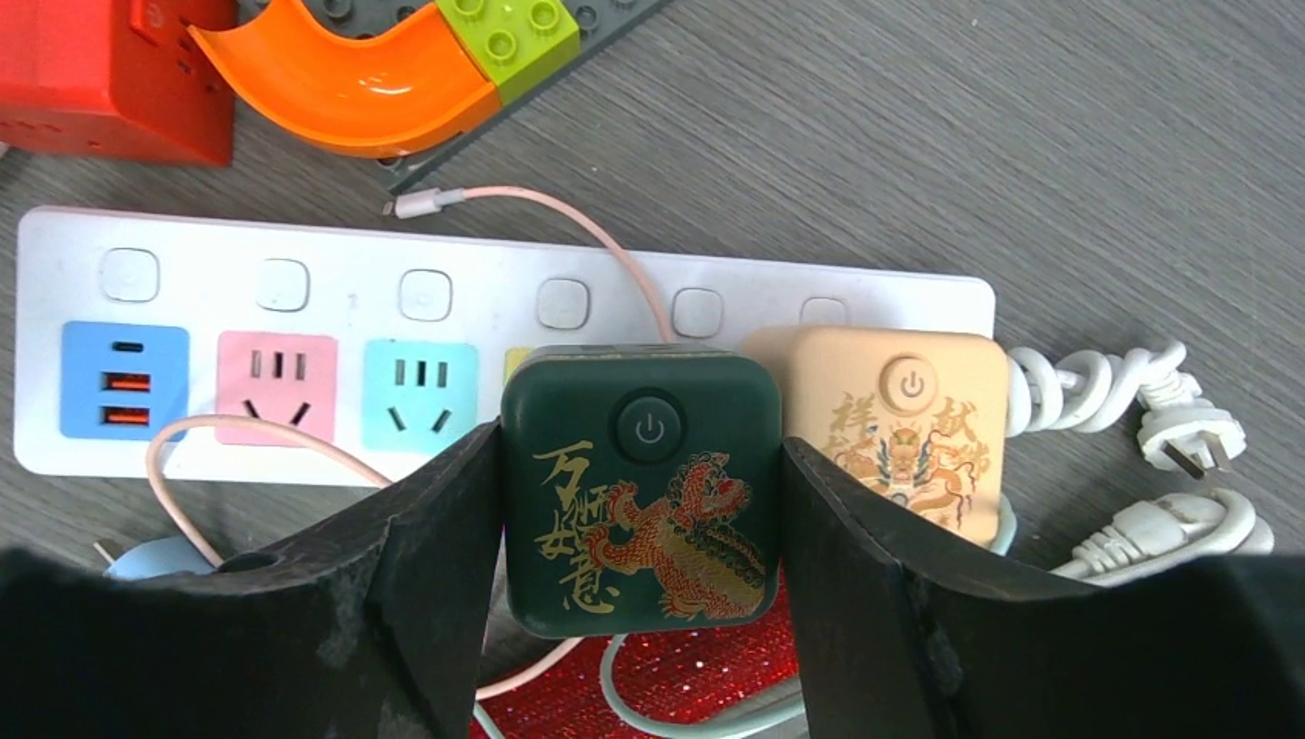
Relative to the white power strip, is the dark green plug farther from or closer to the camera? closer
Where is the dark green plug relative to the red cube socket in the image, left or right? right
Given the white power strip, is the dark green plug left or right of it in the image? right
